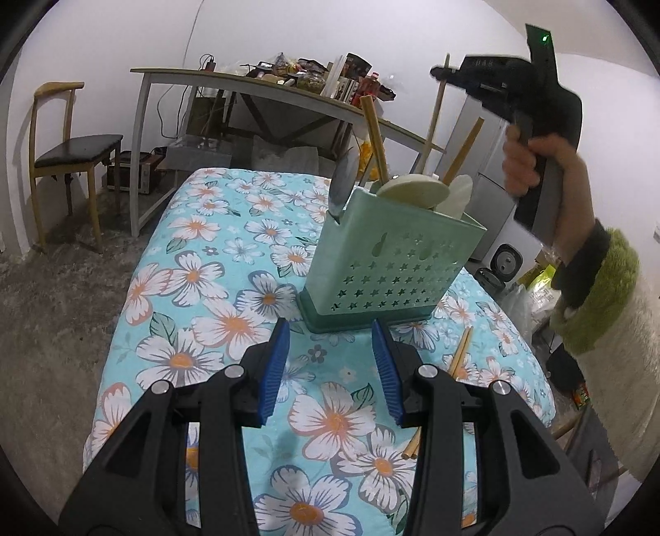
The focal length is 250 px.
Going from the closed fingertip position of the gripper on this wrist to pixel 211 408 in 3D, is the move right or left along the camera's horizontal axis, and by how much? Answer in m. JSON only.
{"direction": "left", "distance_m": 0.033}

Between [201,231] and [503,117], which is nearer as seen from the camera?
[503,117]

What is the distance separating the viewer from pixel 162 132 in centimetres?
145.8

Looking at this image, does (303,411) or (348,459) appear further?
(303,411)

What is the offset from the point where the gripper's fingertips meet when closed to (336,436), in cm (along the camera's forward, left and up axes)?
(2.4, -0.4, -9.2)

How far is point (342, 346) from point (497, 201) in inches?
87.51

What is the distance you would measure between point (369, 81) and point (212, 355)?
1.421 meters

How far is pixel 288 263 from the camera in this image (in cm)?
30.9

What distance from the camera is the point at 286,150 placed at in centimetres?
131.5

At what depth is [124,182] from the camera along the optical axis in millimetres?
1083

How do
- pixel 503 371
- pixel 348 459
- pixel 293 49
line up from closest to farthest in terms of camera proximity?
1. pixel 348 459
2. pixel 503 371
3. pixel 293 49

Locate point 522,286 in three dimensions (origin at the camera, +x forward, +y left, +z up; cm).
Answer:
(109.4, -103.9, -13.2)

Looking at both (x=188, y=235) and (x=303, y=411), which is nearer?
(x=303, y=411)

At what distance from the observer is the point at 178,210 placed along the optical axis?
1.005ft

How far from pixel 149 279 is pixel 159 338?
0.073 m

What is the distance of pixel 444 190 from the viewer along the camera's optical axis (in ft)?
0.546

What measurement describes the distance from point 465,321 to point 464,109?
7.909ft

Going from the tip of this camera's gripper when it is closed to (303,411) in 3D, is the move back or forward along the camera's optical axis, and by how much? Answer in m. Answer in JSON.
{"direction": "forward", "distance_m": 0.034}

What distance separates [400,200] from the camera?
0.181 metres

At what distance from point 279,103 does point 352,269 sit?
5.701 ft

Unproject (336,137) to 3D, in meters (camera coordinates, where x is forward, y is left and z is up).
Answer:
(1.733, -0.034, 0.934)

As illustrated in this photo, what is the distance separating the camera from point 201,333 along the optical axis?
18.1 cm

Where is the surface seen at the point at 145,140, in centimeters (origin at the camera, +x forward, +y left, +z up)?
(136.3, 140.8, 92.4)

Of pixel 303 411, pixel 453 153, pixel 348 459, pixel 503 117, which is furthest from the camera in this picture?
pixel 453 153

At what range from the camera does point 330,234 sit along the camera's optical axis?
21.5 centimetres

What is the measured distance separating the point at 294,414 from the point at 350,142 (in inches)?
81.45

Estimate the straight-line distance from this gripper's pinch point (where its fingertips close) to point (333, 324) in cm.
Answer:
11.6
